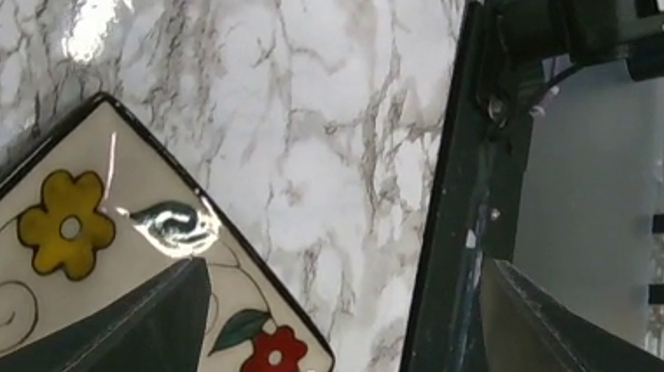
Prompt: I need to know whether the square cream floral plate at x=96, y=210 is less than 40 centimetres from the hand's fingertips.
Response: Yep.

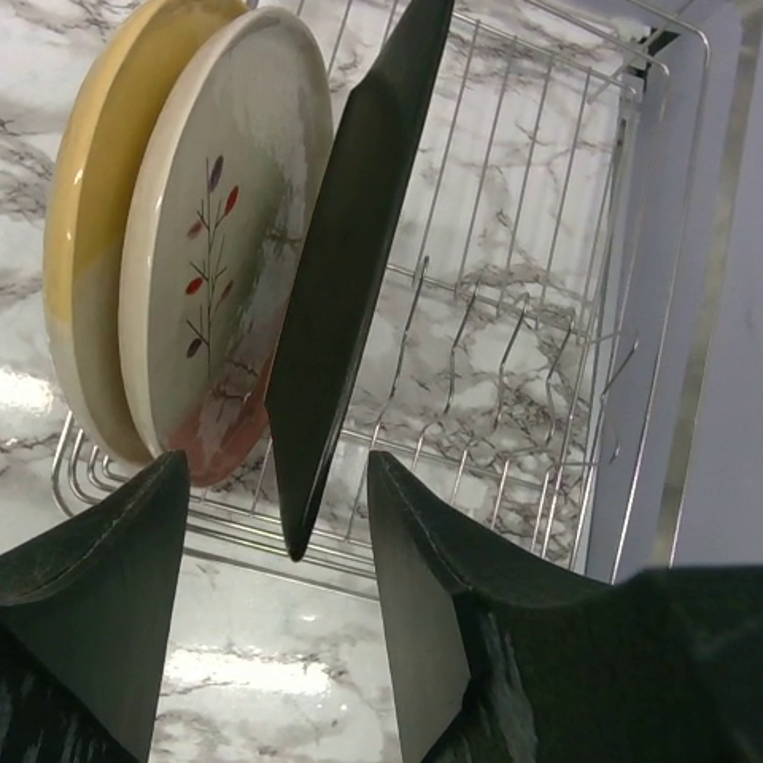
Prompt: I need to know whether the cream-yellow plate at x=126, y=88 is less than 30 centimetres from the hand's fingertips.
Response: Yep.

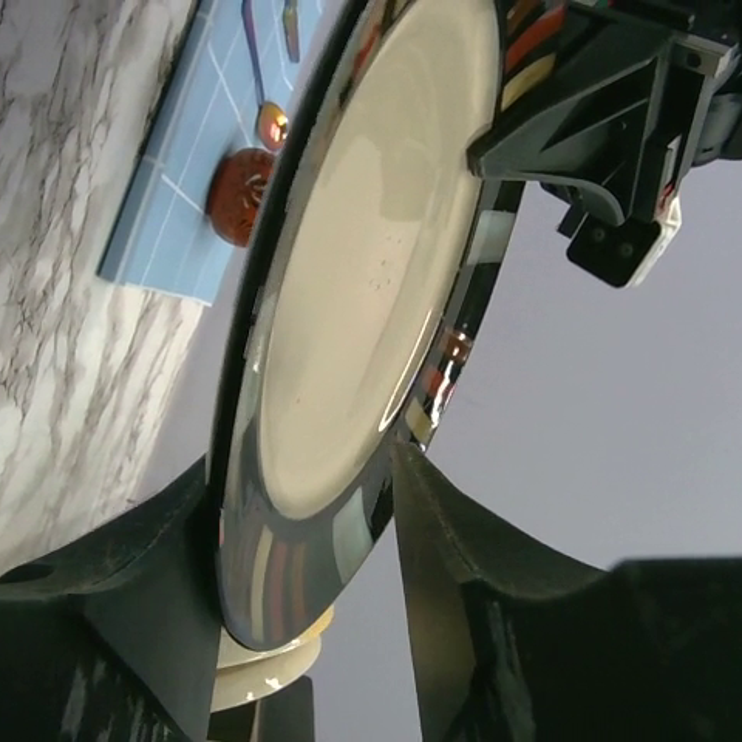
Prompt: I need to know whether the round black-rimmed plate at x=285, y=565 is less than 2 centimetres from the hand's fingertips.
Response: Nope.

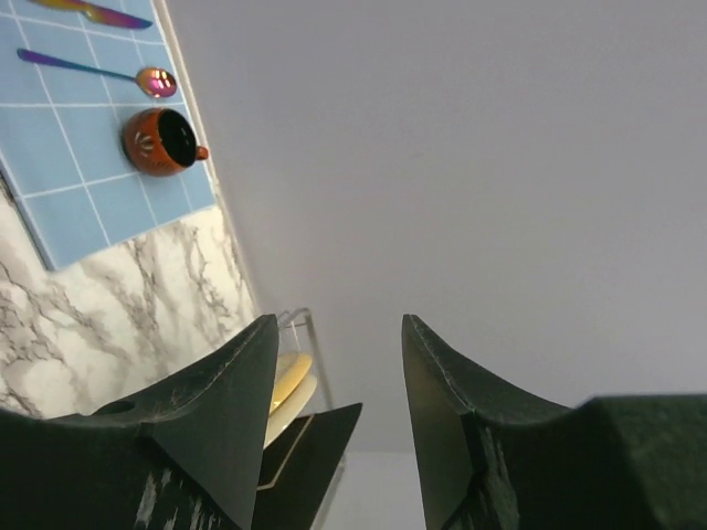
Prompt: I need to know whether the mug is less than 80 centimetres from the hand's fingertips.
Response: Yep.

